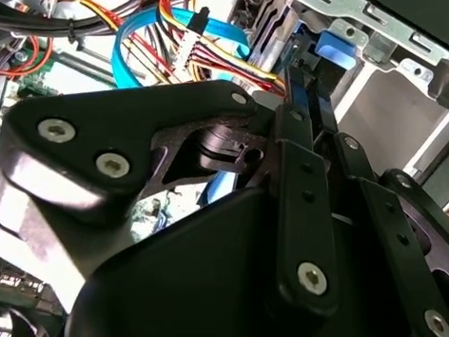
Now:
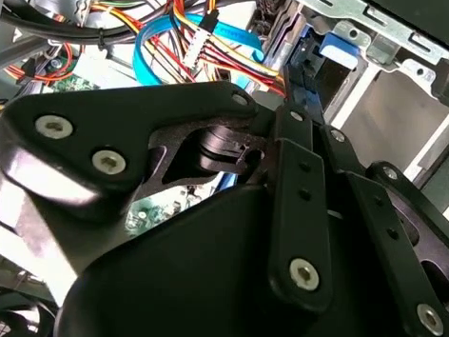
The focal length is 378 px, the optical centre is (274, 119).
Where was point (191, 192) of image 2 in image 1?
[172, 190]
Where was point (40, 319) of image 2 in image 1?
[13, 326]
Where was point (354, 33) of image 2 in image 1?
[351, 32]
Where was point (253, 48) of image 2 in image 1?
[238, 42]
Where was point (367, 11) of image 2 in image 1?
[367, 10]
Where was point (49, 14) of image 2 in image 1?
[11, 4]
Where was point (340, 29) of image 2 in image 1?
[336, 27]
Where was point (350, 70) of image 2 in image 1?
[346, 70]
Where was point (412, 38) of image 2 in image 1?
[413, 38]
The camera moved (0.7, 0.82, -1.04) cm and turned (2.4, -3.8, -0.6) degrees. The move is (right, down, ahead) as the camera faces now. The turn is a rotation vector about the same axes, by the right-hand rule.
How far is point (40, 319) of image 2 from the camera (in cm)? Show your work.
Match in image 1: (13, 326)
Lens distortion: small
Corrected for the turn = (13, 326) rotated by (-2.4, 3.8, 0.6) degrees = (41, 335)
Parallax in y = 335 - 319 = 16 px
Pixels from centre = 335 - 119 = 216 px
Depth = (focal length * move down - pixels from centre * move ahead) / parallax = (378 * 0.82 - 216 * (-1.04)) / 16 = (309.96 - (-224.64)) / 16 = 534.6 / 16 = 33.4 cm
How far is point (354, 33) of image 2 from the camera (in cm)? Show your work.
Match in image 1: (351, 32)
Lens distortion: small
Corrected for the turn = (351, 32) rotated by (-2.4, 3.8, 0.6) degrees = (378, 48)
Parallax in x = 378 - 354 = 24 px
Pixels from centre = 378 - 274 = 104 px
Depth = (focal length * move right - pixels from centre * move ahead) / parallax = (378 * 0.7 - 104 * (-1.04)) / 24 = (264.6 - (-108.16)) / 24 = 372.76 / 24 = 15.5 cm
